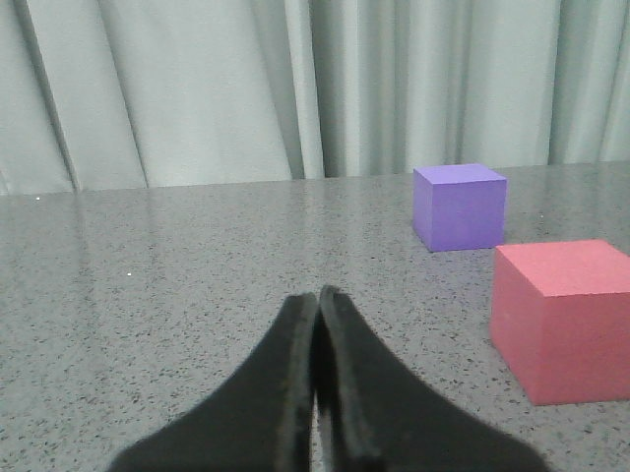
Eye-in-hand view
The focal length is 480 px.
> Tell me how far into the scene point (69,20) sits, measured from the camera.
About 57.8 cm.
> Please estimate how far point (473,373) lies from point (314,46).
approx 47.9 cm
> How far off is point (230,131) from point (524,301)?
About 48.3 cm.
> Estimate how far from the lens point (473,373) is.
I'd estimate 25.6 cm.
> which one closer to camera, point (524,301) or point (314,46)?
Closer: point (524,301)
